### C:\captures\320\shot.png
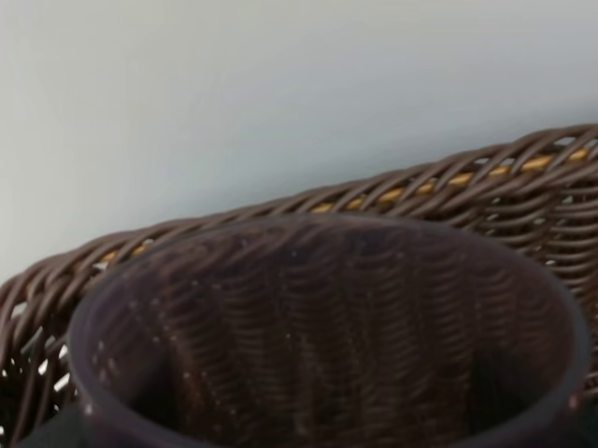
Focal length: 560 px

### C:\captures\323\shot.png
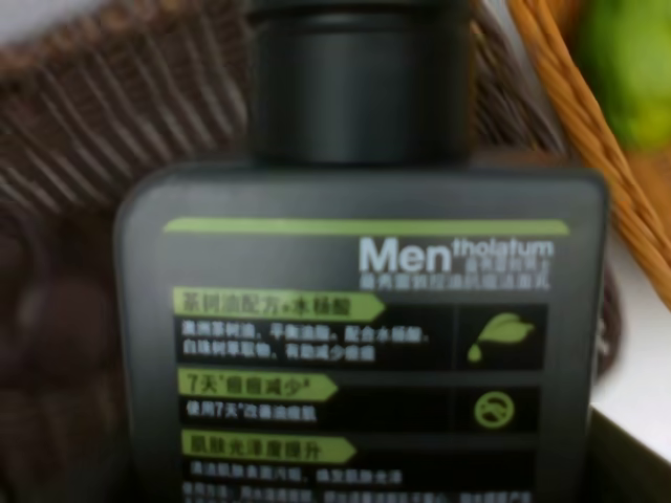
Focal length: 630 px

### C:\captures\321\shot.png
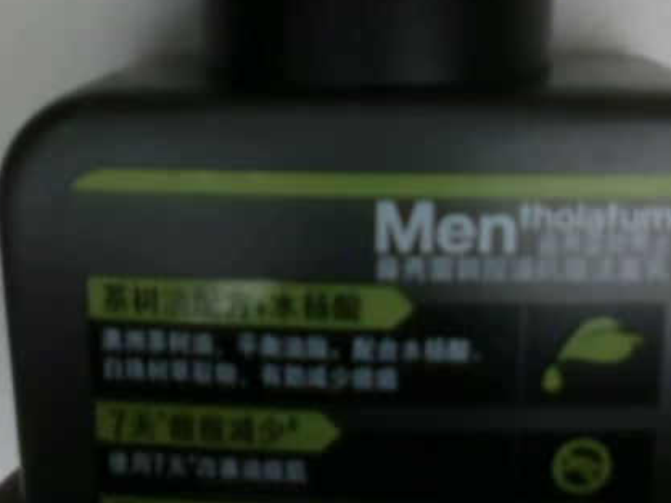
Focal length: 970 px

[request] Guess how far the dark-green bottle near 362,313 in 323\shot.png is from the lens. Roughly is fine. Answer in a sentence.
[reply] Measured from the camera, the dark-green bottle near 362,313 in 323\shot.png is 74 millimeters away.
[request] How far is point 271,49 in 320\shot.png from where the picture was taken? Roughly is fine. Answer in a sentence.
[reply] Judging by eye, point 271,49 in 320\shot.png is 269 millimeters from the camera.
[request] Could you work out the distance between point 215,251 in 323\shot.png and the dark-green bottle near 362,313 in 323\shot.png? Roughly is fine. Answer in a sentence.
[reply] The estimated distance from the dark-green bottle near 362,313 in 323\shot.png to point 215,251 in 323\shot.png is 18 millimeters.
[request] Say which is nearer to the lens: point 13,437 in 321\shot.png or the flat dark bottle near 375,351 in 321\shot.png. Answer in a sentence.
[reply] Between point 13,437 in 321\shot.png and the flat dark bottle near 375,351 in 321\shot.png, the lens is nearest to the flat dark bottle near 375,351 in 321\shot.png.
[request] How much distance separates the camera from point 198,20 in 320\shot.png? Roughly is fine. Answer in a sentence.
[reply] Point 198,20 in 320\shot.png sits 264 millimeters from the camera.
